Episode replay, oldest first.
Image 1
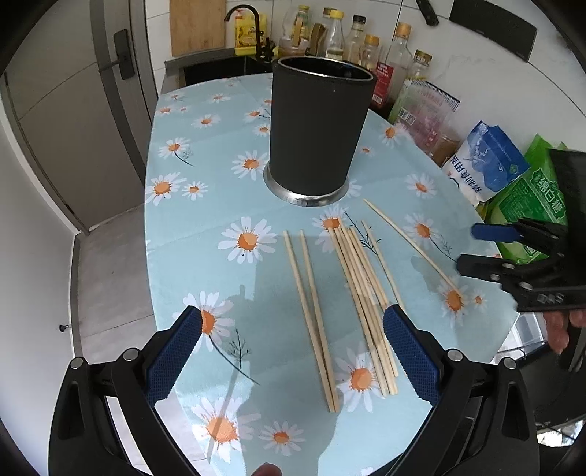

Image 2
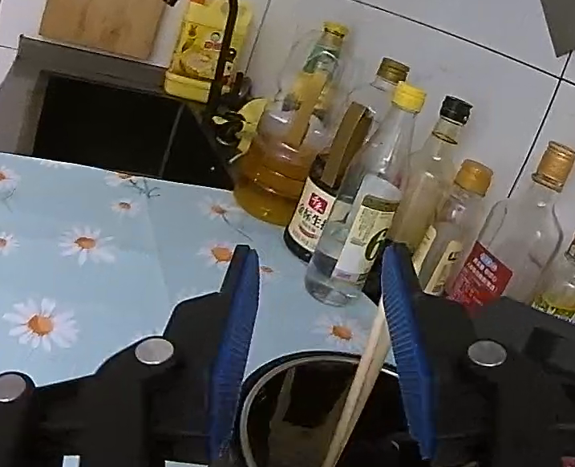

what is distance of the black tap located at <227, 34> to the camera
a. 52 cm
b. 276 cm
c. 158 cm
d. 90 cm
d
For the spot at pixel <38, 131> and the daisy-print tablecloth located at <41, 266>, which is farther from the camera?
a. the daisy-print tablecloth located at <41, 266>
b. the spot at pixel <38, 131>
b
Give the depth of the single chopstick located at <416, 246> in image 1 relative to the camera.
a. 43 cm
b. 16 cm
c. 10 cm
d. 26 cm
d
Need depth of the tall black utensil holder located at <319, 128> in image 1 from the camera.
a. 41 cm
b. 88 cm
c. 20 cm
c
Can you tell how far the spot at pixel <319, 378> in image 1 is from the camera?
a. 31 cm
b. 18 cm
b
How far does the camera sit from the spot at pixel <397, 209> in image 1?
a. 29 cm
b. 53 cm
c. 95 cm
a
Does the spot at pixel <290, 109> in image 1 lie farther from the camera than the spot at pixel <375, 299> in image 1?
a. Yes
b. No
b
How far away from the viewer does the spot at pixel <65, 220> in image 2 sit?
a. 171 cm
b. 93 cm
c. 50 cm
c
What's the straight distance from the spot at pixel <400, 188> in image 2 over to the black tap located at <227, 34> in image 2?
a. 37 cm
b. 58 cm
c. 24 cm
b
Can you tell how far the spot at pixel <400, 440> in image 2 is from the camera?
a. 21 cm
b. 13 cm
a
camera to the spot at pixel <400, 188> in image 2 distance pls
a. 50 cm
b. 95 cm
a
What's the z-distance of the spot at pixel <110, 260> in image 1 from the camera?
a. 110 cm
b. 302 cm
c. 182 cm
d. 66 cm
a
